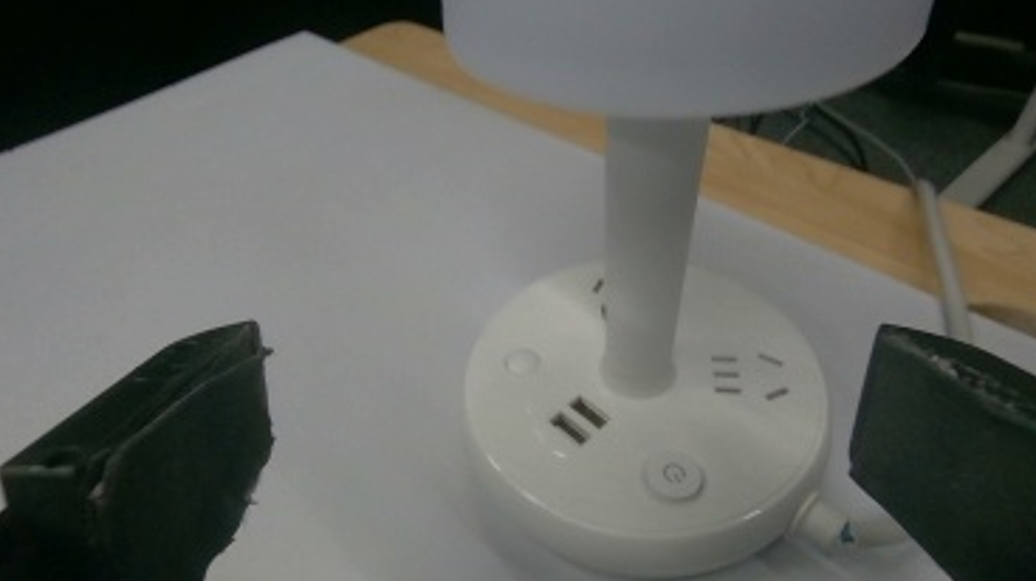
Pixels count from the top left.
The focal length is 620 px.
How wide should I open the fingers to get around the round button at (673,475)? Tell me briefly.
Looks like 0.6 inches.
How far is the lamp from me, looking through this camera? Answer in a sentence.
The depth is 7.4 inches.
